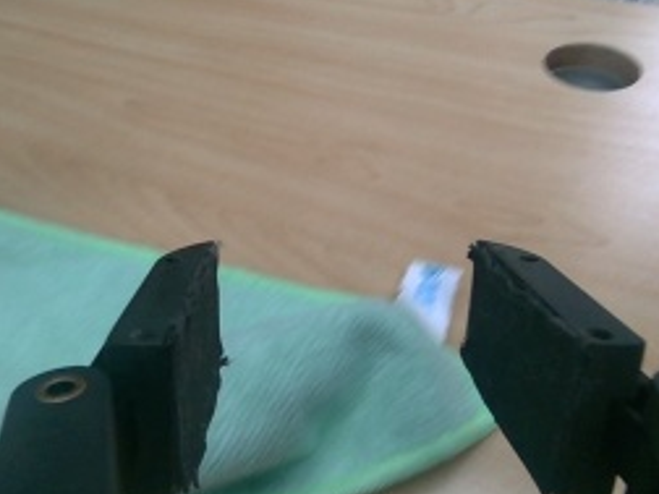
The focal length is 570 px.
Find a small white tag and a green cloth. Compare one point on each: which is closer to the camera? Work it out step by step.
Small white tag: pixel (427, 288), depth ≈ 22.0 cm
Green cloth: pixel (349, 406), depth ≈ 17.5 cm
Compare the depths: 17.5 < 22.0
Closer to the camera: green cloth
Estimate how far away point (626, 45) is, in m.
0.322
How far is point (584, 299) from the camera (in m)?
0.081
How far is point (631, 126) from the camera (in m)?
0.275
